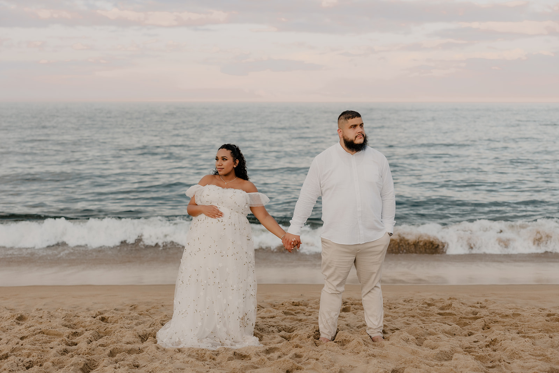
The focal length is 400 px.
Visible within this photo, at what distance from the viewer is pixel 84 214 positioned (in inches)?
480

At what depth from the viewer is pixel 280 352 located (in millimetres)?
3715

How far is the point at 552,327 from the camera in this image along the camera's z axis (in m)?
4.39

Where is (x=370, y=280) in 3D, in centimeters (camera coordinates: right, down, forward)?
(88, 92, 388)

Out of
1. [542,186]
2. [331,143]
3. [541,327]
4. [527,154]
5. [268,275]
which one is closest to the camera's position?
[541,327]

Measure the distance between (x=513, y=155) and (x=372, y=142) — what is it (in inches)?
382

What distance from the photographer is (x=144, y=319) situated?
4758 mm

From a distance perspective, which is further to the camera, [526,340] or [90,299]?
[90,299]

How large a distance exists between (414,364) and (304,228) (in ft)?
23.7

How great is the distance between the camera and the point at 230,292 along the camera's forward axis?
4035mm

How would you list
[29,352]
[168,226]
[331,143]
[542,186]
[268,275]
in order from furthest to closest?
[331,143] > [542,186] > [168,226] > [268,275] > [29,352]

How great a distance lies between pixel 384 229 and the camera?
3.84 m

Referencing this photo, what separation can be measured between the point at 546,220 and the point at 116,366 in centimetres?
1162

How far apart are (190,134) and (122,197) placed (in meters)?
20.1

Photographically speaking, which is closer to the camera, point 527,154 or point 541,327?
point 541,327

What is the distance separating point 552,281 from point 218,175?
639 cm

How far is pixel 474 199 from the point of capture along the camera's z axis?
546 inches

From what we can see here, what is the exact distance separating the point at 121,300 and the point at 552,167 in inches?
806

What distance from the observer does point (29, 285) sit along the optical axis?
6.86m

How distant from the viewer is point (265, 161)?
21.1m

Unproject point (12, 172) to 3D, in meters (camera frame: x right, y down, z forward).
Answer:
(-11.75, -0.63, 17.59)

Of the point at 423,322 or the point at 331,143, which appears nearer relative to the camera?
the point at 423,322

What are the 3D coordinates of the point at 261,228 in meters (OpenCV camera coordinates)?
(-0.45, 1.06, 10.16)
